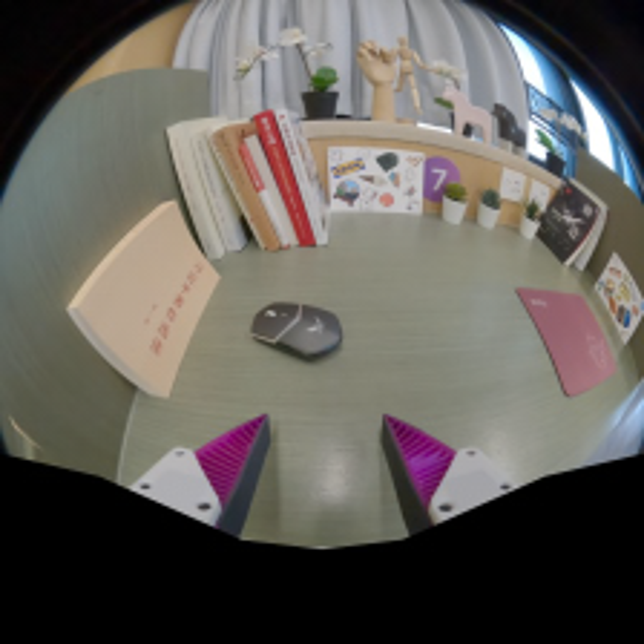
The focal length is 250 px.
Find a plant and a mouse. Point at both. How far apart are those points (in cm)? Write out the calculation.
Plant: at (452, 191), depth ~ 44.4 cm
Mouse: at (306, 332), depth ~ 25.8 cm
Offset across the image ~ 42.5 cm
Depth offset = 44.4 - 25.8 = 18.6 cm
Distance = sqrt(offset across the image**2 + depth offset**2) = sqrt(42.5**2 + 18.6**2) = 46.4 cm
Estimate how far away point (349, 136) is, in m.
0.414
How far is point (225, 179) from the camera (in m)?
0.341
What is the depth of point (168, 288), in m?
0.269
